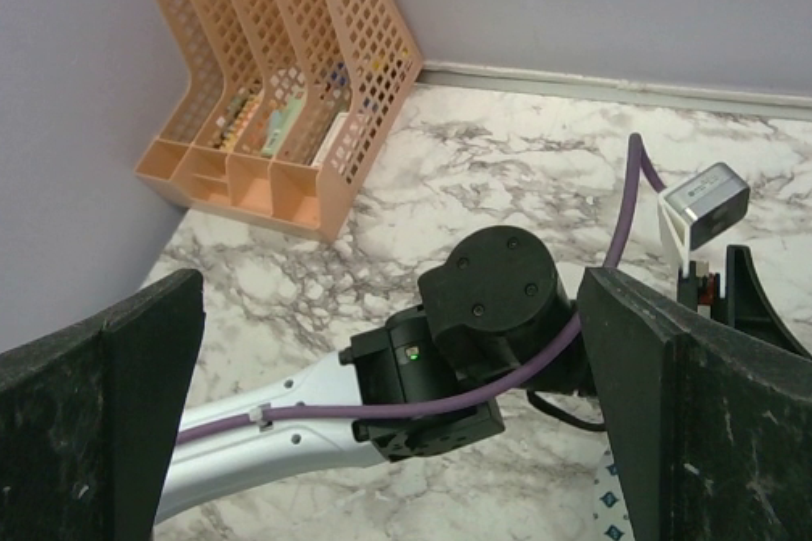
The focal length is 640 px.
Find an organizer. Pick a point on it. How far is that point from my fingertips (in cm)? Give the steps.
Where the fingertips would meet: at (391, 277), depth ≈ 14.9 cm
Organizer: at (290, 31), depth ≈ 81.3 cm
Forward = object depth - fingertip depth = 81.3 - 14.9 = 66.4 cm
Right of the fingertips ≈ -15.9 cm
Down from the fingertips ≈ -23.4 cm
Straight-line distance = √(forward² + right² + down²) = √(66.4² + (-15.9)² + (-23.4)²) = 72.2 cm
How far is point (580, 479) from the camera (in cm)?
58.7
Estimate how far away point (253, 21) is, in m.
0.868
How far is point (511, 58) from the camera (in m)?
0.869
